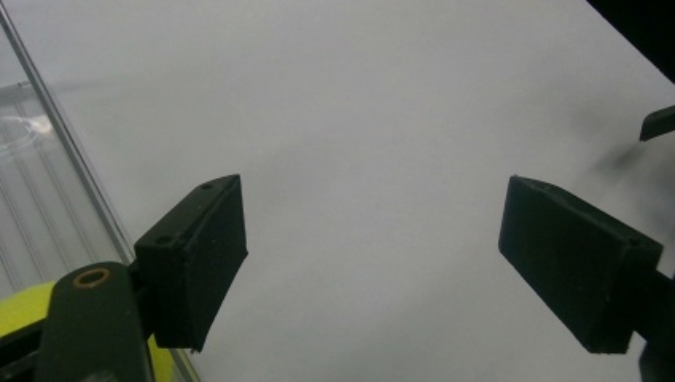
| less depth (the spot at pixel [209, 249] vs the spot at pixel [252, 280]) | The spot at pixel [209, 249]. |
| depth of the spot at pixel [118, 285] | 6.3 cm. |
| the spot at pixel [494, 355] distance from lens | 21.1 cm. |
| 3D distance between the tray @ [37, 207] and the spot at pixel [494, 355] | 26.9 cm. |
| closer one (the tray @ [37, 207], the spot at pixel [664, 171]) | The tray @ [37, 207]. |
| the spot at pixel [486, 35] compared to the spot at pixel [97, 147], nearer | The spot at pixel [97, 147]. |
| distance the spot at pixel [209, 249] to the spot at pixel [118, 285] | 1.9 cm. |
